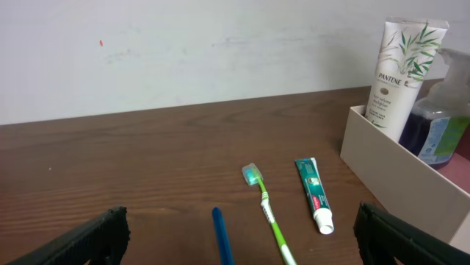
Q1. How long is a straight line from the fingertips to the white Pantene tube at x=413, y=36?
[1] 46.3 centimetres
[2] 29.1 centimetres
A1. 2

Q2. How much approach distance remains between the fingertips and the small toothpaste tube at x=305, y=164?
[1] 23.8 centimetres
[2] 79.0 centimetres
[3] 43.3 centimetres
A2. 1

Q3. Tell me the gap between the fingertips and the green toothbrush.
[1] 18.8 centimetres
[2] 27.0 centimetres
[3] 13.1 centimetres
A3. 2

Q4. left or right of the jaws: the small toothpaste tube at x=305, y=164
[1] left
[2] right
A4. 2

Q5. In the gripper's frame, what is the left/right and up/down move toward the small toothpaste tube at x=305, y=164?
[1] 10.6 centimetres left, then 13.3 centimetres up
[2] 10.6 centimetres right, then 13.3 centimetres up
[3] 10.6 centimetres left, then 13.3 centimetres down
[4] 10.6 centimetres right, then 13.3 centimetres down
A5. 4

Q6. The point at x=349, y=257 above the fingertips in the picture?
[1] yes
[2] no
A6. 2

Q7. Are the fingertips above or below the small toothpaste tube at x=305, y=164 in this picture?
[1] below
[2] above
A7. 1

